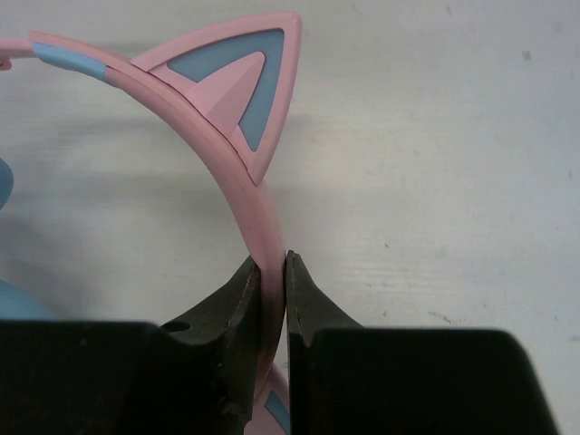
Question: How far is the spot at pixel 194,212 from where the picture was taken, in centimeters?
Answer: 21.3

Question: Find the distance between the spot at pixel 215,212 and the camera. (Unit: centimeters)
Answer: 21.3

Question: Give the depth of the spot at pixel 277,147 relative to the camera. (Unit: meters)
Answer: 0.205

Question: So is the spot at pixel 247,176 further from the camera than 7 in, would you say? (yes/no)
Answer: No

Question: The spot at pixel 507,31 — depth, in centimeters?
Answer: 19.0

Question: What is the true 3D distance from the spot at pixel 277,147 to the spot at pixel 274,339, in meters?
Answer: 0.117

